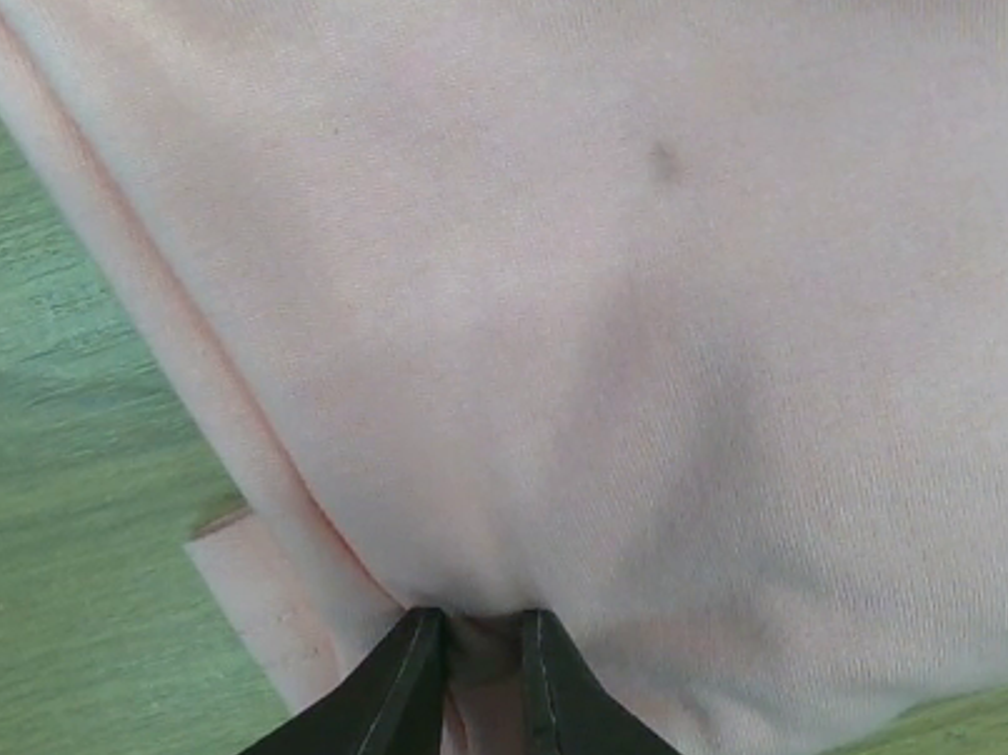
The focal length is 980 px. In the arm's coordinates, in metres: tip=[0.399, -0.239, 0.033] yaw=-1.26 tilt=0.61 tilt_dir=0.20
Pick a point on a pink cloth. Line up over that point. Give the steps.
Pink cloth: at (791, 291)
Going straight down, the gripper lands at: (478, 616)
Error right in the image ~ 0.048 m
Error up in the image ~ 0.050 m
Image right, in the arm's axes = (cos(yaw), sin(yaw)) = (cos(-1.26), sin(-1.26)) = (0.306, -0.952)
Image up, in the arm's axes = (-sin(yaw), cos(yaw)) = (0.952, 0.306)
Move = error right * image right + error up * image up = 0.048 * (0.306, -0.952) + 0.050 * (0.952, 0.306) = (0.062, -0.030) m
New position = tip + move = (0.399, -0.239) + (0.062, -0.030) = (0.461, -0.269) m
Distance to move = sqrt(0.062**2 + (-0.030)**2) = 0.069 m
Lined up before the move (within 0.02 m)? 0.069 >= 0.02, so no
